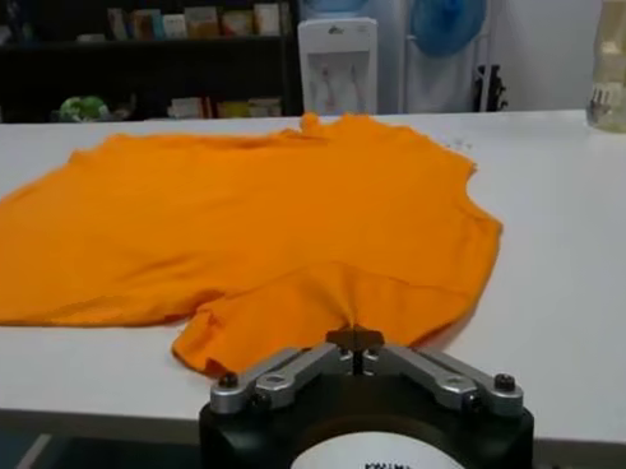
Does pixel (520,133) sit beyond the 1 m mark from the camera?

nope

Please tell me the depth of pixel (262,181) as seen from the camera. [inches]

19.5 in

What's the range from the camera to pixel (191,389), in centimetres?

24.4 cm

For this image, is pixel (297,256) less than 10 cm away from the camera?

nope

